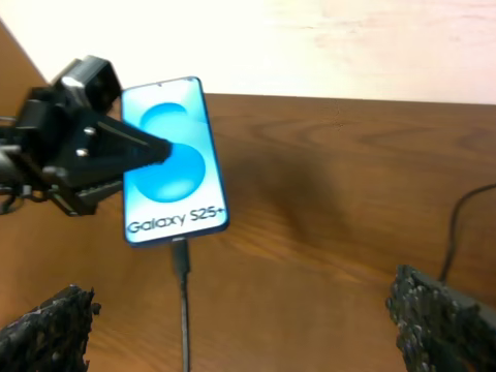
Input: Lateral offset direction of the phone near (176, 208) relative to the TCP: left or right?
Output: left
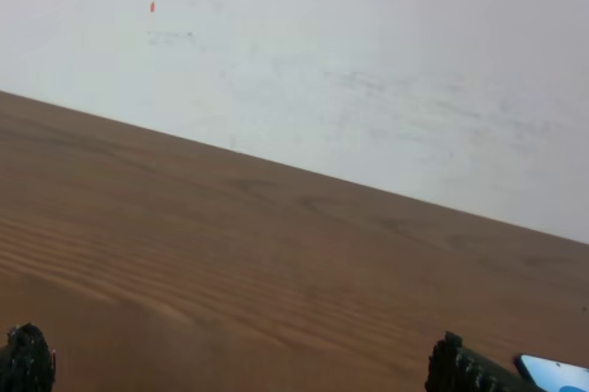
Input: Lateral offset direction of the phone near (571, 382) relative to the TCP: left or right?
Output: right
